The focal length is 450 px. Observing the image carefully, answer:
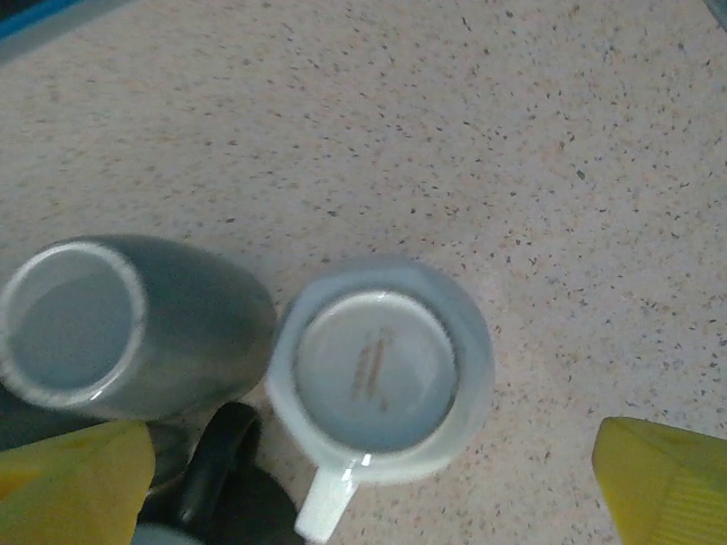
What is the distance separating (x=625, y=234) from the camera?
0.761 feet

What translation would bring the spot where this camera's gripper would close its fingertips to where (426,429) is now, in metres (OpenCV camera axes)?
(0.015, 0.006, 0.024)

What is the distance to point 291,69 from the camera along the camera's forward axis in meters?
0.263

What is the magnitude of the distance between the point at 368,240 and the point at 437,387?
0.134m

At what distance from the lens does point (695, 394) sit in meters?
0.216

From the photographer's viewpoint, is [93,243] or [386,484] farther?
[386,484]

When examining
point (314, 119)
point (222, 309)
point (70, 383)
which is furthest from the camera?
point (314, 119)

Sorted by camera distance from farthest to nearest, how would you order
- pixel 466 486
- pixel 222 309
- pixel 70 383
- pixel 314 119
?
pixel 314 119, pixel 466 486, pixel 222 309, pixel 70 383

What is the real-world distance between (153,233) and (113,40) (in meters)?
0.132

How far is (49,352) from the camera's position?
0.140 meters

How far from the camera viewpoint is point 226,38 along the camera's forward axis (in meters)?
0.270

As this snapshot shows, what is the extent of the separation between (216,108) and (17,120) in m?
0.126

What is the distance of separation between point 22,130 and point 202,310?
211 mm

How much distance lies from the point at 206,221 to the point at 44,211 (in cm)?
10.0

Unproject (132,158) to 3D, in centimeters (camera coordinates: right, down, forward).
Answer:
(-13.8, -7.0, 26.1)

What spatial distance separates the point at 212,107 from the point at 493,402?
229 mm

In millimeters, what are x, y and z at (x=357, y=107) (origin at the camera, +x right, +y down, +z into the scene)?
(-5, -98, 256)

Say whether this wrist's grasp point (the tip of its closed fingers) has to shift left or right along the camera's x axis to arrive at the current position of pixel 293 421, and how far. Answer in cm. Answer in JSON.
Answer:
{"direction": "left", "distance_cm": 2.1}

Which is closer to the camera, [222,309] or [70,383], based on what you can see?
[70,383]

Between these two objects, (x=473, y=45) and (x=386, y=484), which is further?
(x=473, y=45)

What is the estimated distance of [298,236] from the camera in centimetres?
24.5

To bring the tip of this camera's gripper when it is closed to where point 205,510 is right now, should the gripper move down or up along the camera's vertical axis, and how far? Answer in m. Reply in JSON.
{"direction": "down", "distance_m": 0.052}

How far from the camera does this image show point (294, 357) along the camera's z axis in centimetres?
12.4

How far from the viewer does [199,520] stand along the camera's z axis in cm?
16.1

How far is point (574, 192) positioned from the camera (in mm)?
238

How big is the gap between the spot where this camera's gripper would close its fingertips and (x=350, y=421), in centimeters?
2.7

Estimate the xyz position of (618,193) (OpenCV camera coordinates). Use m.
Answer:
(0.135, -0.045, 0.236)
